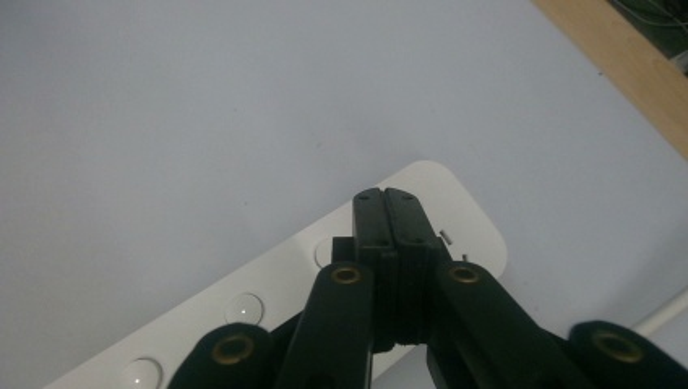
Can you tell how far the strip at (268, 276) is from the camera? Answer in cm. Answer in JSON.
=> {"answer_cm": 15.1}
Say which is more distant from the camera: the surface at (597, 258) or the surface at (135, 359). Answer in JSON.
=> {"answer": "surface at (597, 258)"}
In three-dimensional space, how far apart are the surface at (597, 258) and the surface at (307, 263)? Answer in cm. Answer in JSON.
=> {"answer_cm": 17.9}
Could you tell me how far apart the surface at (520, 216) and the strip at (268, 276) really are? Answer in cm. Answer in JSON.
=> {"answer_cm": 15.5}
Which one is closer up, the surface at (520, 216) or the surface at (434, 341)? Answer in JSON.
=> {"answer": "surface at (434, 341)"}
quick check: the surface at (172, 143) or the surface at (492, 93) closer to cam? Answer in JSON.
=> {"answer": "surface at (172, 143)"}
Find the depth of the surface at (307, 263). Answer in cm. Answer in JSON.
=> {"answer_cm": 15.5}
